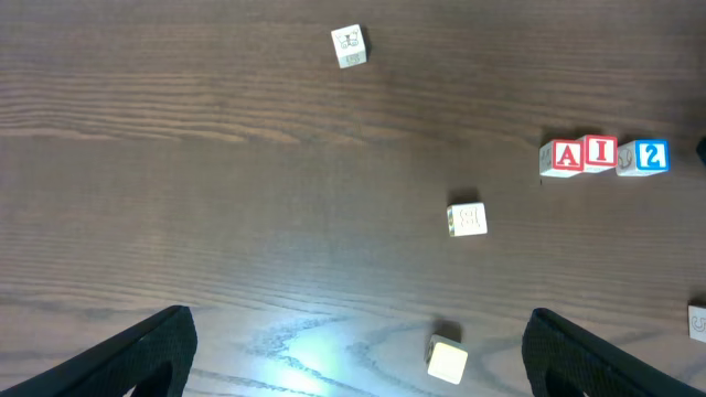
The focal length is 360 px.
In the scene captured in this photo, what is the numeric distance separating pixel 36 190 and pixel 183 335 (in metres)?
0.457

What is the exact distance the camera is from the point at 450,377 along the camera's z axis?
1.067ft

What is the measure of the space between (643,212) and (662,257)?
4.7 cm

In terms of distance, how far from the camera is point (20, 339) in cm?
39.0

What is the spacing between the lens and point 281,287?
376mm

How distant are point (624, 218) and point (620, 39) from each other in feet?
0.637

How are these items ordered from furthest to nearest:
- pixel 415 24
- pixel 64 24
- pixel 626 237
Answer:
pixel 64 24 > pixel 415 24 > pixel 626 237

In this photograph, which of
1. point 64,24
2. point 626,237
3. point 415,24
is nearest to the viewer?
point 626,237

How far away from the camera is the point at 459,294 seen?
1.187 feet

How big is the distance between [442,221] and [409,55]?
18.6cm

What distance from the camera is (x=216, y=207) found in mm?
392

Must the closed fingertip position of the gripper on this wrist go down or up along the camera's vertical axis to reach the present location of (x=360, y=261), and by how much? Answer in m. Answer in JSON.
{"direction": "down", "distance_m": 0.032}

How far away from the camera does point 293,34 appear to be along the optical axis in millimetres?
411

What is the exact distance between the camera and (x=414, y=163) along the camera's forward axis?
0.382 meters

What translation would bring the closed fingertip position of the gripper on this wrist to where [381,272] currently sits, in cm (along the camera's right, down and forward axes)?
(2.7, 4.2, 27.5)

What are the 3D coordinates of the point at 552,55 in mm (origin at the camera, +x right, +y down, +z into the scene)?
(213, -155, 385)

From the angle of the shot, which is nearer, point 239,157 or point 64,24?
point 239,157

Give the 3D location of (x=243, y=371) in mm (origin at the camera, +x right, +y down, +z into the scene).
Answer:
(-116, 178, 369)

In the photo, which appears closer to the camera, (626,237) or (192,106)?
(626,237)

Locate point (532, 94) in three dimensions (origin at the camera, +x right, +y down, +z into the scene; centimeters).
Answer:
(18.9, -11.2, 38.1)

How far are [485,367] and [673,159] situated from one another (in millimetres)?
286

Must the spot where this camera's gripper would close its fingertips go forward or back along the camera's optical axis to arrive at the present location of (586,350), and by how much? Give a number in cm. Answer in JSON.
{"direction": "back", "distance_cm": 2.7}

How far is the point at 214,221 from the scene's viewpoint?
15.37 inches

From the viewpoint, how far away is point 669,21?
1.247 feet

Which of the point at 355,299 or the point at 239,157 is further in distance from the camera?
the point at 239,157

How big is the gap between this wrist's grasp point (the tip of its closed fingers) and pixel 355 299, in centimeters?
28.2

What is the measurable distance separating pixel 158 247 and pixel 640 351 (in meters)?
0.503
